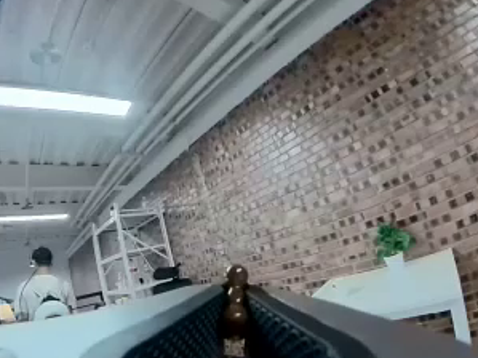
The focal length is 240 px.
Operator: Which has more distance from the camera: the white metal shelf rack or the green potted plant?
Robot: The white metal shelf rack.
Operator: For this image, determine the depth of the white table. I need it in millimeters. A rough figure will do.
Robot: 819 millimetres.
